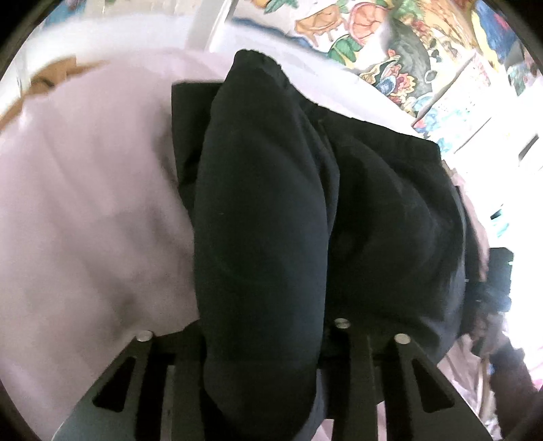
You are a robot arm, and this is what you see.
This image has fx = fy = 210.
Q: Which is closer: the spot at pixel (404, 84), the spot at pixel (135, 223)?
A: The spot at pixel (135, 223)
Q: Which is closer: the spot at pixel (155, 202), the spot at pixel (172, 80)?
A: The spot at pixel (155, 202)
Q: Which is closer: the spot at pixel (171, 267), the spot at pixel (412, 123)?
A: The spot at pixel (171, 267)
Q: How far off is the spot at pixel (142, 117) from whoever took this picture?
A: 15.3 centimeters
